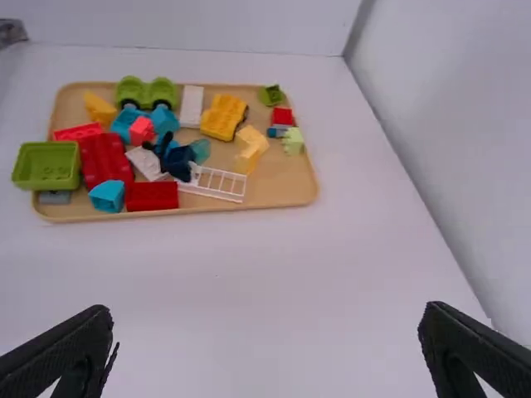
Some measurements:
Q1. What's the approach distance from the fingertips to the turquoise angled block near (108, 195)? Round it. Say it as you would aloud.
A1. Eleven inches.

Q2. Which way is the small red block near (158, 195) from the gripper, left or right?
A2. Left.

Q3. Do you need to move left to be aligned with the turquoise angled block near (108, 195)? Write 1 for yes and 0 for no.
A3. 1

